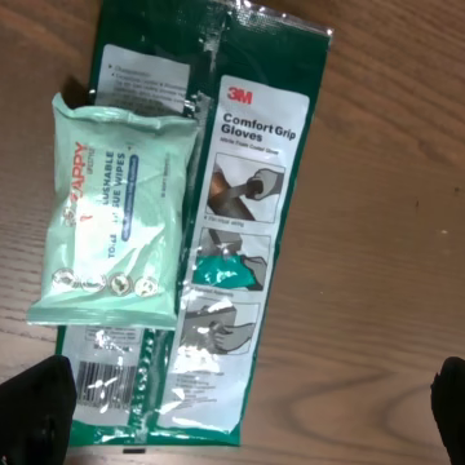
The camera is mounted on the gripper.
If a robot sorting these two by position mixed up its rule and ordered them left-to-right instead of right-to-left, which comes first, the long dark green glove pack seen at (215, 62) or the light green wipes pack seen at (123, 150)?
the light green wipes pack
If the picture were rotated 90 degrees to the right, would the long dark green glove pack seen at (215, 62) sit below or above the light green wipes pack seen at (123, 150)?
below
